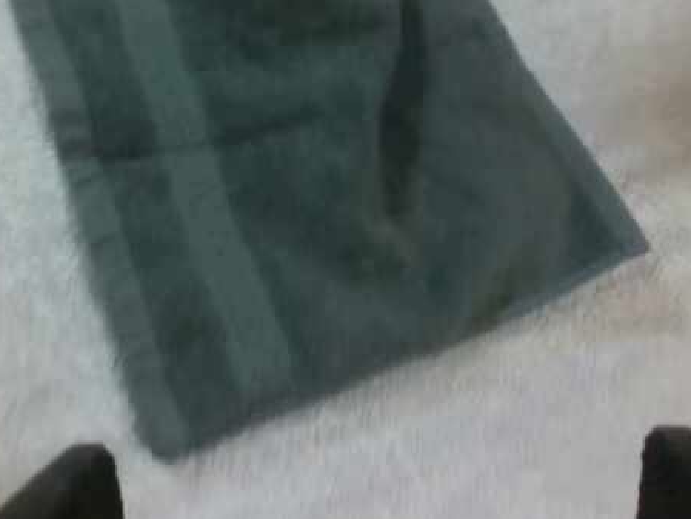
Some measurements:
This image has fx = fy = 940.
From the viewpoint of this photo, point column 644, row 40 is 56.5 centimeters away.
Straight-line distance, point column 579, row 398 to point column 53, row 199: 27.3 centimeters.
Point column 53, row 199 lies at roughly 41.1 centimeters from the camera.
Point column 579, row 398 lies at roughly 47.7 centimeters from the camera.
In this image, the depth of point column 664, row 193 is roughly 53.6 centimeters.
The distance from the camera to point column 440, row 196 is 48.1 centimeters.
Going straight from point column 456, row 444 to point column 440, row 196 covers 12.5 centimeters.
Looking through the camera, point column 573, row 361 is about 48.1 centimeters away.
